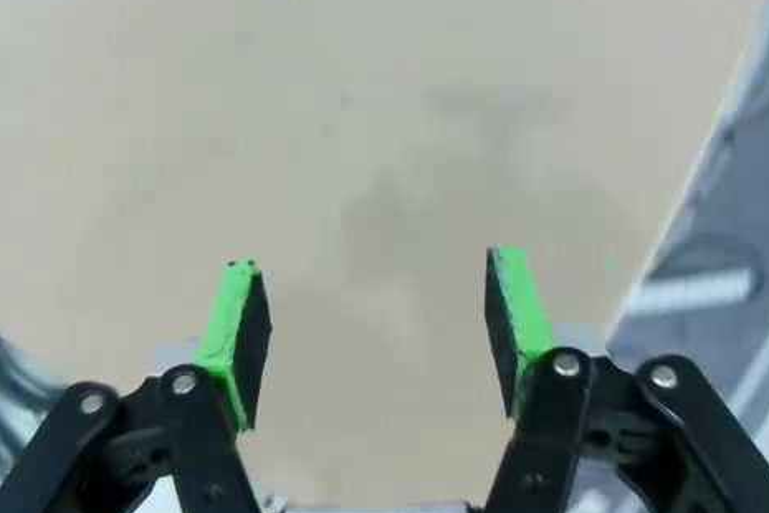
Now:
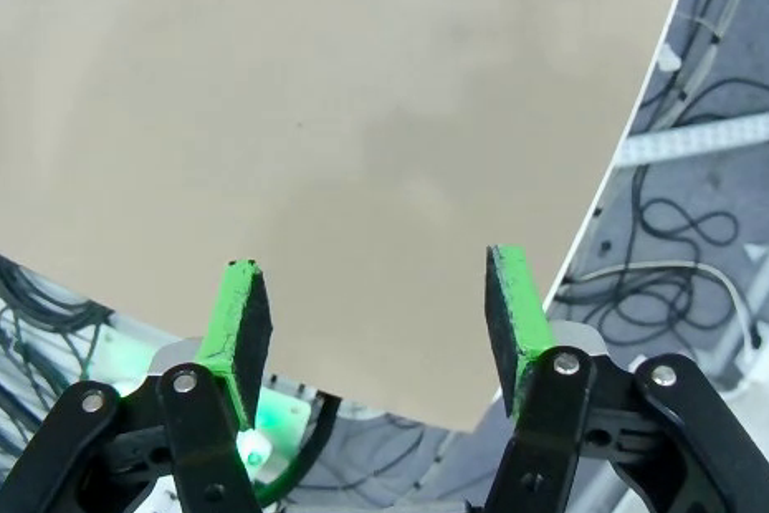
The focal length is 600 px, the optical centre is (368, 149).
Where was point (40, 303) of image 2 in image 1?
[17, 380]
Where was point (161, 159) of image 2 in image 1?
[183, 280]
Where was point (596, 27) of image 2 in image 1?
[611, 215]
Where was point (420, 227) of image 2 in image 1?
[424, 380]
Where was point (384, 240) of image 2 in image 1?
[388, 388]
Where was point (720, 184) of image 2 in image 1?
[685, 340]
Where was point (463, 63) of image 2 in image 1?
[487, 236]
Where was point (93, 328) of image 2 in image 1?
hidden
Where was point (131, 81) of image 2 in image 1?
[165, 201]
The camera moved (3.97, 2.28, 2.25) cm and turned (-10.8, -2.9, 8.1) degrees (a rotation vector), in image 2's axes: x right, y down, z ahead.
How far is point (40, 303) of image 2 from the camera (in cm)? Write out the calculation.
Same point in image 1: (17, 380)
Lens distortion: too large to triangulate
Estimated depth ≈ 57.8 cm
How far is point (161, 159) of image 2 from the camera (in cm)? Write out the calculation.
Same point in image 1: (183, 280)
Lens distortion: too large to triangulate
Estimated depth ≈ 37.7 cm
